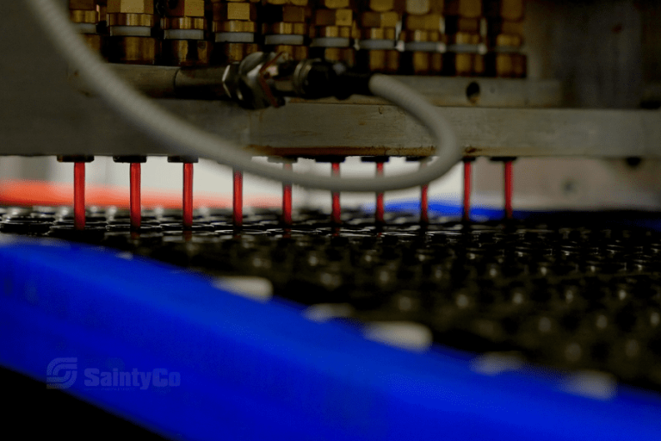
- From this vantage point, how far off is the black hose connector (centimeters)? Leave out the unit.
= 69.2
